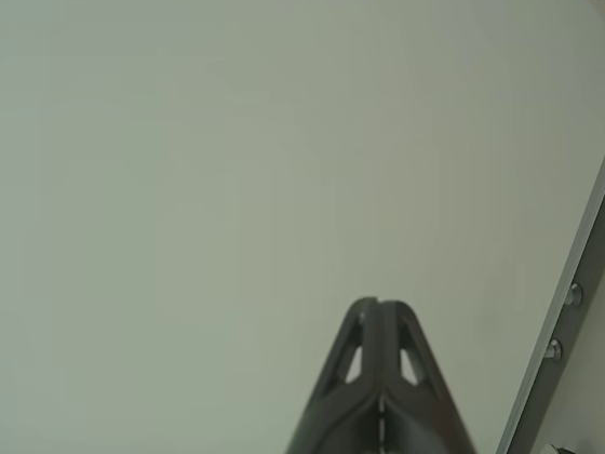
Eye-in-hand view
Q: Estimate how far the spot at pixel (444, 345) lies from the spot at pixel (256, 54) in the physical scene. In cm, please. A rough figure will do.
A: approximately 47 centimetres
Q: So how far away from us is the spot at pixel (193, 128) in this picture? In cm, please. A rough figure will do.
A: approximately 61 centimetres
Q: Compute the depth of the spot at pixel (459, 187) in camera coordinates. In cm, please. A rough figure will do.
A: approximately 65 centimetres
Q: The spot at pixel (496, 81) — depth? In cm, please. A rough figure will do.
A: approximately 59 centimetres
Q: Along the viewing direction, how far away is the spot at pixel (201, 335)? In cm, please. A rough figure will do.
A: approximately 72 centimetres
